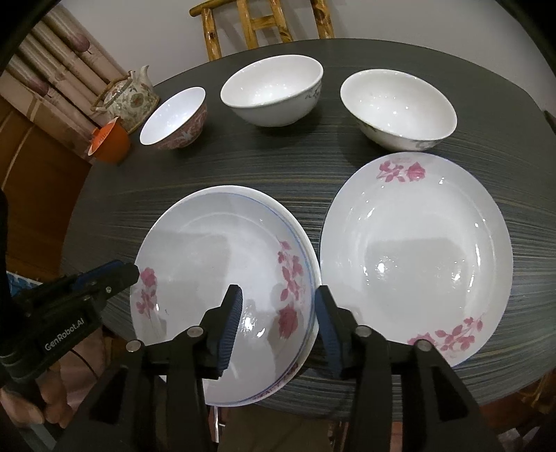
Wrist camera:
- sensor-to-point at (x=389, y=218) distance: 5.9 inches
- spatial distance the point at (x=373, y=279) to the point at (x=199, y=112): 9.6 inches
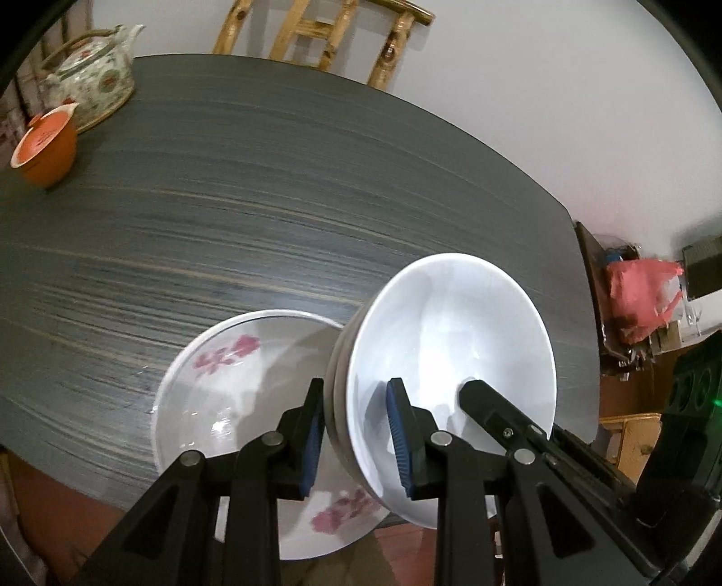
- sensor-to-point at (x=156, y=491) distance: 1.8 inches
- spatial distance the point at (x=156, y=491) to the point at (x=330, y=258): 7.9 inches
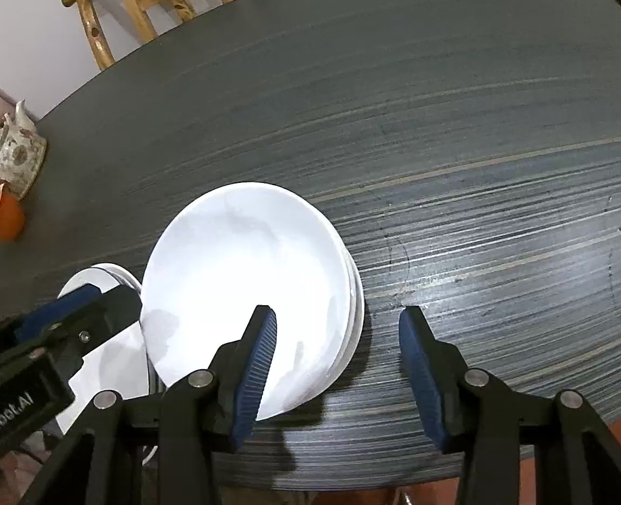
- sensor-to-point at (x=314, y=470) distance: 6.8 inches
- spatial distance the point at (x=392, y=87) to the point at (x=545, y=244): 6.3 inches
